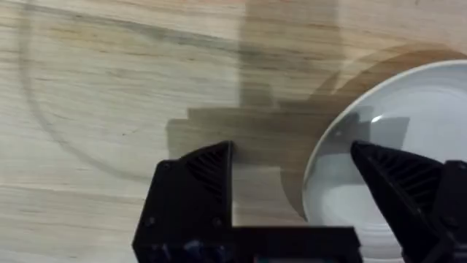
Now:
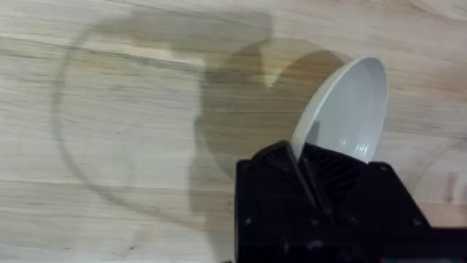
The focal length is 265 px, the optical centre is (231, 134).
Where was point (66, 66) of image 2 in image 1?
[43, 39]
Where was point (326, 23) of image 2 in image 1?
out of view
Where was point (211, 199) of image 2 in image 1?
[243, 217]
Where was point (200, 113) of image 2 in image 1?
[236, 112]
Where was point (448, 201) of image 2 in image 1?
out of view
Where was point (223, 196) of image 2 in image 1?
[259, 215]
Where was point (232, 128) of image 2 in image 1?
[280, 135]
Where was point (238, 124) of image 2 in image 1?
[290, 129]
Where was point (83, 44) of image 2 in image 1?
[64, 5]
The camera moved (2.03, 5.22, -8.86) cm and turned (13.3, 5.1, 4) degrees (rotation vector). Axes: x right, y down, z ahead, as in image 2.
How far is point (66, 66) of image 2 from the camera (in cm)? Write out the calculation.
Match in image 1: (43, 39)
Lens distortion: small
Without the rotation = (43, 39) rotated by (-13.3, -5.1, -4) degrees = (12, 114)
Shift in x = 12 - 66 = -54 px
Pixels from centre = 12 - 231 = -219 px
Depth = (focal length * move right - pixels from centre * move ahead) / shift = (265 * 2.03 - (-219) * (-8.86)) / (-54) = (537.95 - 1940.34) / (-54) = -1402.39 / (-54) = 26.0 cm
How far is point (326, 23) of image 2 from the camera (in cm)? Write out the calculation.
Match in image 1: out of view, so can't triangulate
Depth by eye ~ 28.8 cm
